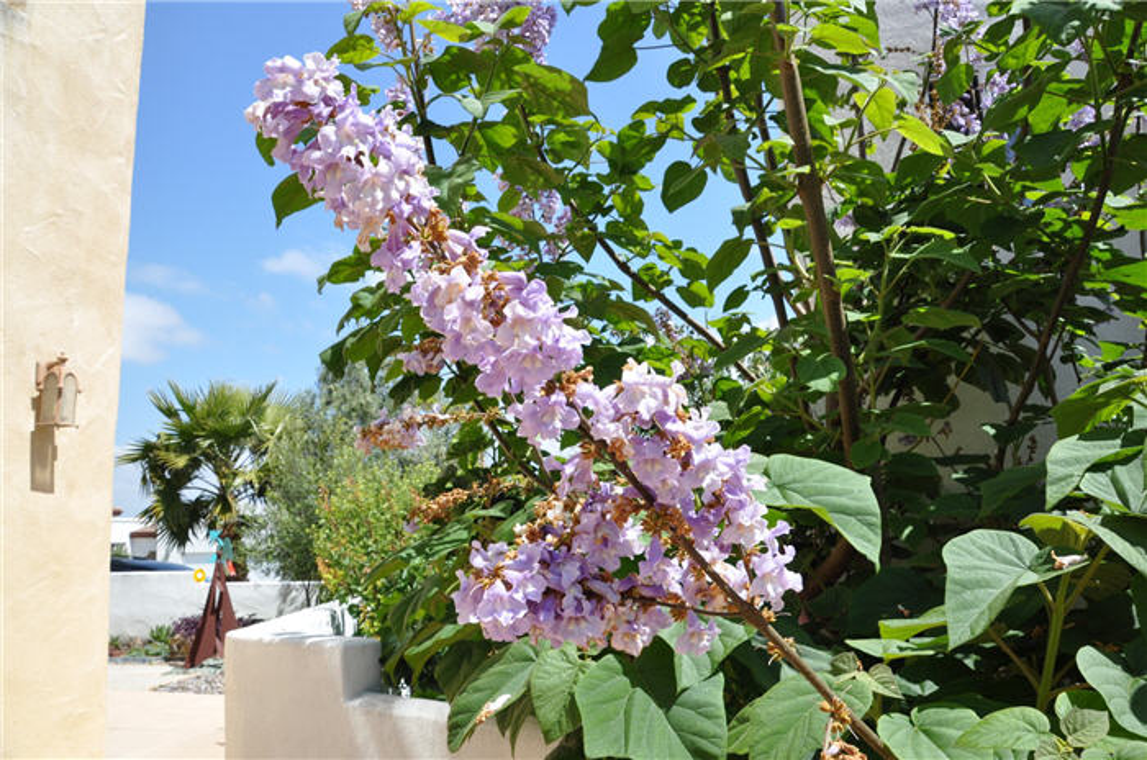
depth to the tree branch at x=1077, y=257:
60.3 inches
distance between the lavender flower cluster at x=543, y=403 and the green leaf at x=826, y=498:
15.2 inches
the green leaf at x=826, y=498 camera distance:
44.5 inches
